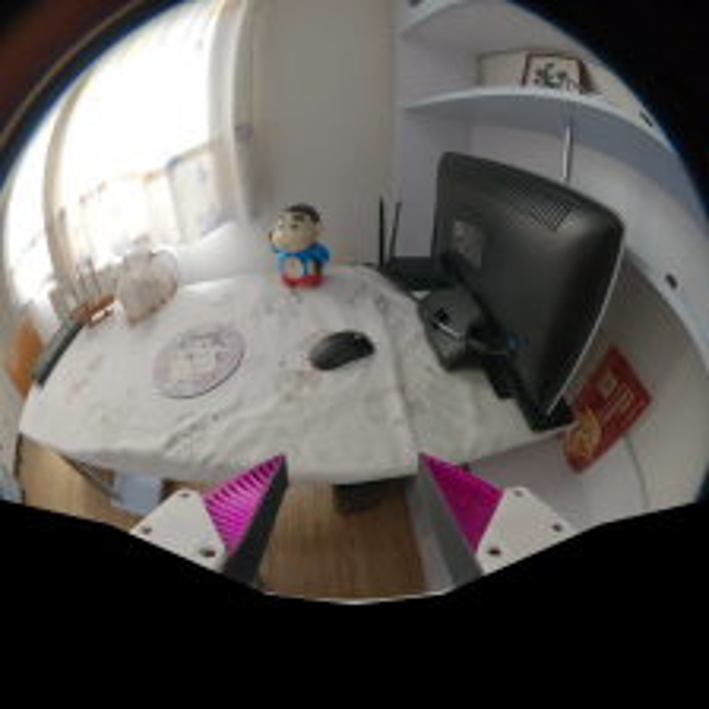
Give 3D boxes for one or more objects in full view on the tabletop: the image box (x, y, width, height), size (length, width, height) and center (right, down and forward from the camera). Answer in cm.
1. black computer mouse: [310, 332, 63, 38], [12.0, 5.3, 3.6], [-2.4, -0.9, 53.2] cm

